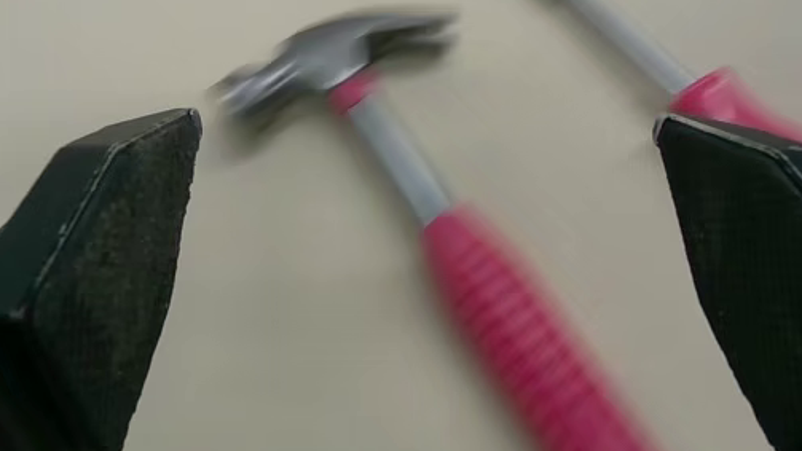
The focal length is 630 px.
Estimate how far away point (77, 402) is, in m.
0.061
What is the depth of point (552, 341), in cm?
14.1
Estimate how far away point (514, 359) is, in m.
0.142
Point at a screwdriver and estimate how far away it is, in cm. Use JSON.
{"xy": [715, 94], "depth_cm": 16.9}
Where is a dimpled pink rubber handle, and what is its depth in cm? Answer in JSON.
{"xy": [531, 349], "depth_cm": 14.1}
